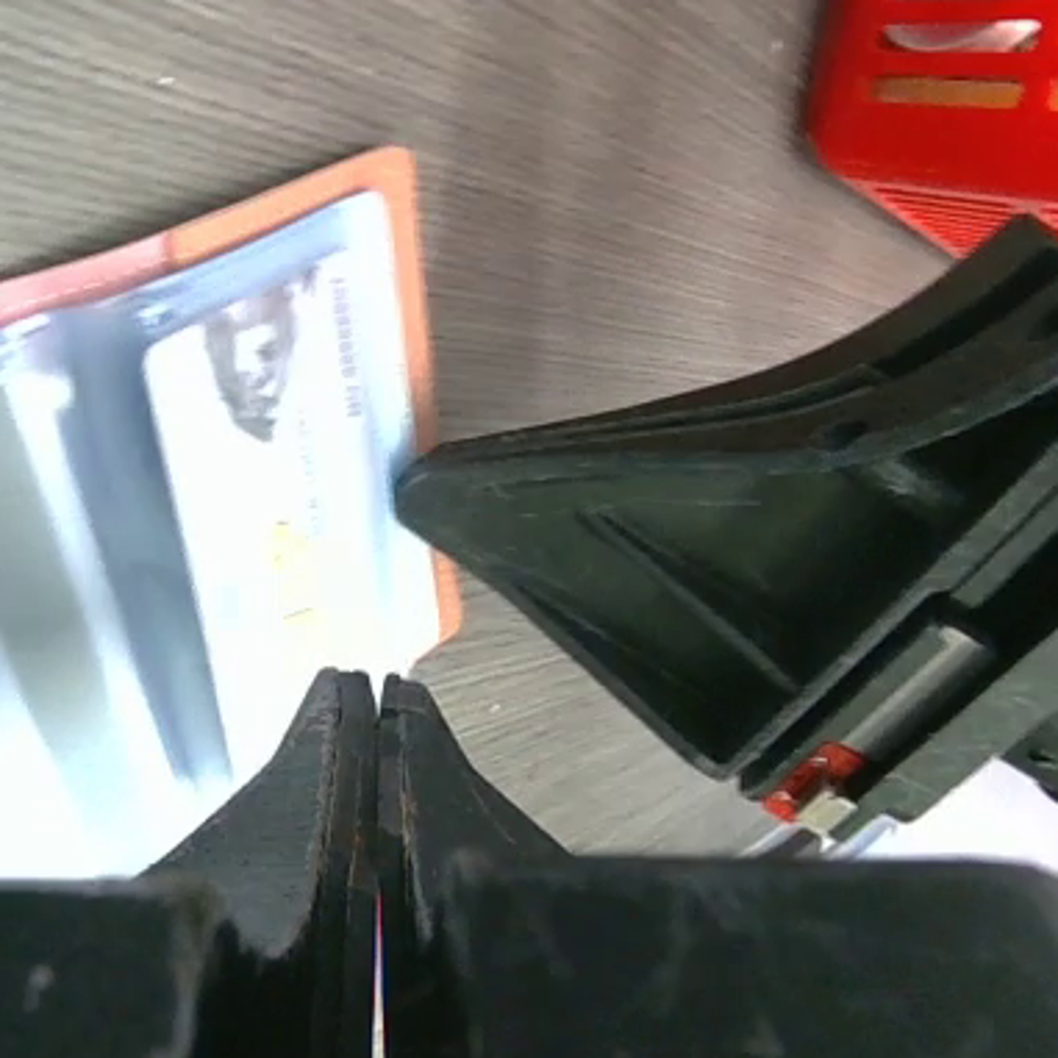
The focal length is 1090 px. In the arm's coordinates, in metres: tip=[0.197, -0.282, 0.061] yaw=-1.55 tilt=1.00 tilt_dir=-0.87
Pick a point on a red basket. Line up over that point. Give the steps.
Red basket: pixel (970, 131)
Going straight down, the gripper lands at: (173, 631)
Gap right in the image: about 0.240 m
Gap up in the image: about 0.086 m
Image right, in the arm's axes = (cos(yaw), sin(yaw)) = (cos(-1.55), sin(-1.55)) = (0.021, -1.000)
Image up, in the arm's axes = (-sin(yaw), cos(yaw)) = (1.000, 0.021)
Move = gap right * image right + gap up * image up = 0.240 * (0.021, -1.000) + 0.086 * (1.000, 0.021) = (0.091, -0.238) m
Goal = tip + move = (0.197, -0.282) + (0.091, -0.238) = (0.288, -0.520) m
Distance to move = sqrt(0.091^2 + (-0.238)^2) = 0.255 m
Lined up already (within 0.02 m)? 0.255 >= 0.02, so no
